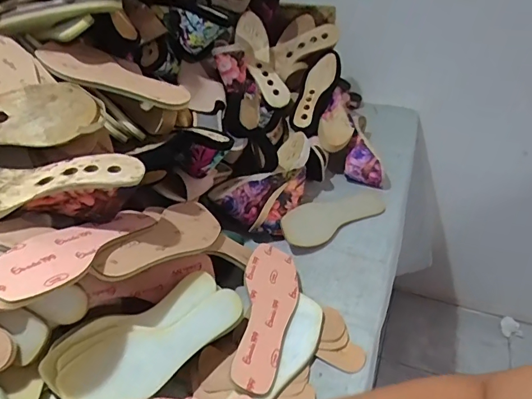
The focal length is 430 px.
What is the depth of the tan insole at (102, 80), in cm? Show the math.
Edges: (34, 51), (190, 97)
True size ≈ 23.3 cm
Size in pixels = √((190 - 34)² + (97 - 51)²) = 163 px
Depth = focal length × true size / size in pixels = 430 × 23.3 / 163 = 61.5 cm
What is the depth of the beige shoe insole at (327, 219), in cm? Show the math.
Edges: (283, 234), (383, 201)
True size ≈ 20.3 cm
Size in pixels = √((383 - 283)² + (234 - 201)²) = 105 px
Depth = focal length × true size / size in pixels = 430 × 20.3 / 105 = 83.1 cm
